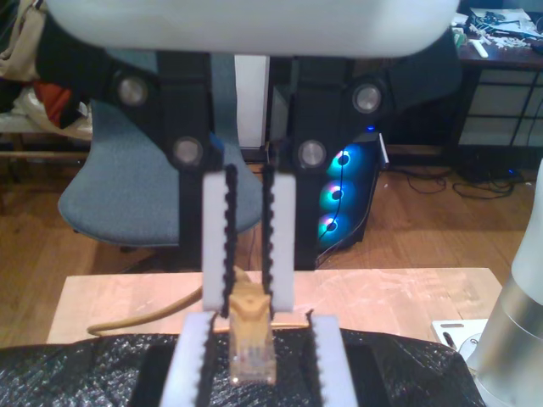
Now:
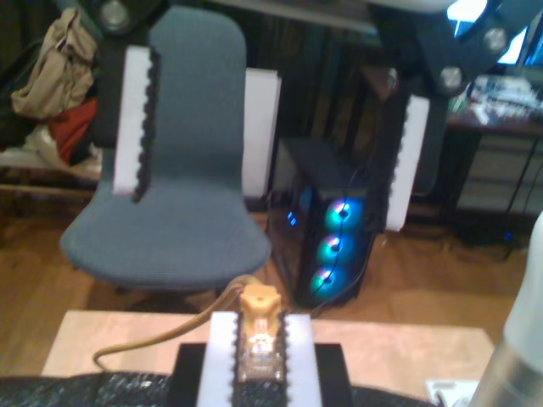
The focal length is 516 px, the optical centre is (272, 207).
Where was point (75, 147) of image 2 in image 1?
[64, 109]
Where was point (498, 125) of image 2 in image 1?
[499, 57]
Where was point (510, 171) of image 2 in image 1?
[512, 104]
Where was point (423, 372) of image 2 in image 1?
[430, 313]
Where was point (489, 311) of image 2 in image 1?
[494, 247]
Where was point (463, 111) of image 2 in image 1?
[463, 44]
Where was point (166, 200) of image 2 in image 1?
[162, 157]
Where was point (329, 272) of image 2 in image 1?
[332, 219]
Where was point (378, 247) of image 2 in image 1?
[380, 190]
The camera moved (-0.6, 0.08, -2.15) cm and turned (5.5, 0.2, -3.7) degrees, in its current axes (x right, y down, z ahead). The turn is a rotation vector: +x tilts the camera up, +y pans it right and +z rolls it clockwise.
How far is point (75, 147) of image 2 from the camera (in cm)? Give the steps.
In image 1: (64, 109)
Lens distortion: small
Without the rotation = (64, 109) rotated by (-5.5, -0.2, 3.7) degrees = (70, 146)
Disparity in x = 70 − 75 = -5 px, too small to triangulate
Estimated depth ≈ 165.5 cm
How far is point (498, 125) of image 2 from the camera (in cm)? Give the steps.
In image 1: (499, 57)
Lens distortion: small
Without the rotation = (499, 57) rotated by (-5.5, -0.2, 3.7) degrees = (499, 124)
Disparity in x = 499 − 498 = 1 px, too small to triangulate
Estimated depth ≈ 190.9 cm
